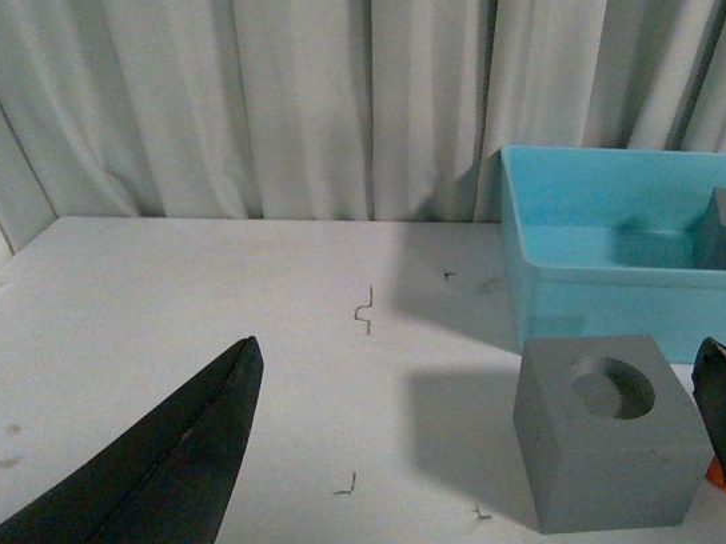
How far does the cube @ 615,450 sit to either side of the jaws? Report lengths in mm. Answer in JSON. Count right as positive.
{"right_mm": 99}
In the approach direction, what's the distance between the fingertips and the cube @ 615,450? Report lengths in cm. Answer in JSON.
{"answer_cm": 11.3}
